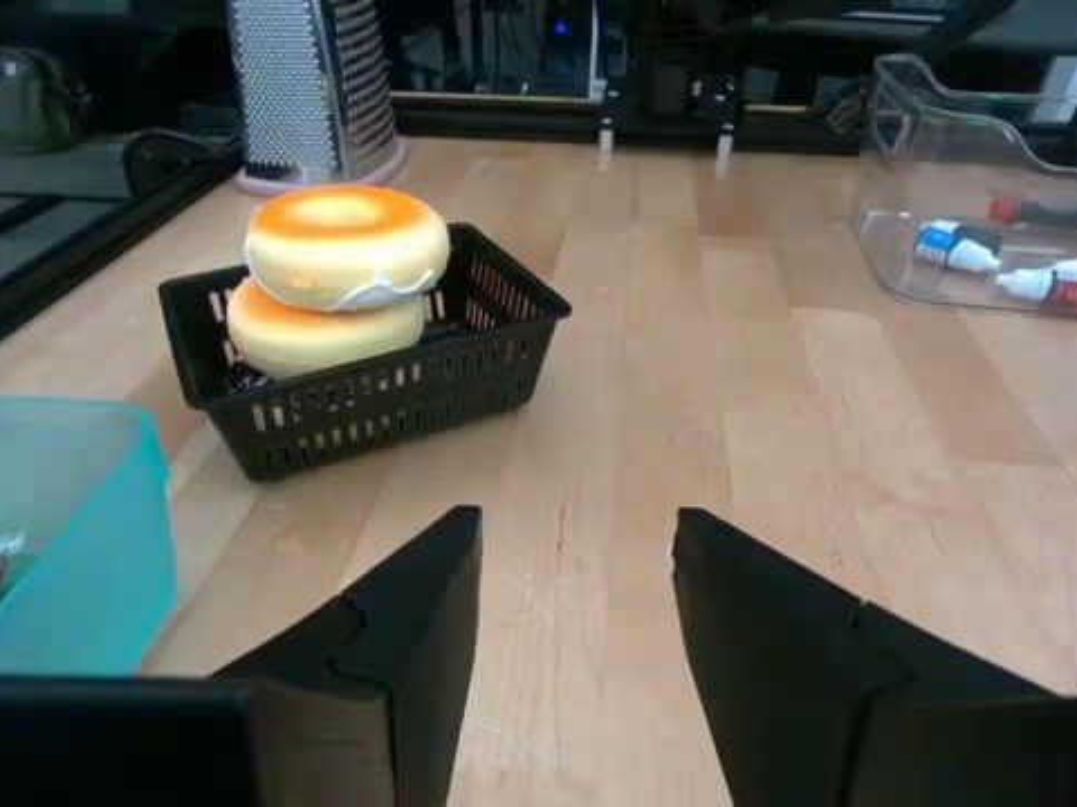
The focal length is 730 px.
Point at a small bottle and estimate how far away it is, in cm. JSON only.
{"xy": [956, 245], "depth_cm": 41.6}
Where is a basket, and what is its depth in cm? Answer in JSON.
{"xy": [313, 418], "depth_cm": 28.7}
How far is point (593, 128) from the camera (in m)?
0.69
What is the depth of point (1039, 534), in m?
0.28
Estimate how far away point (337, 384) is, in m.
0.28
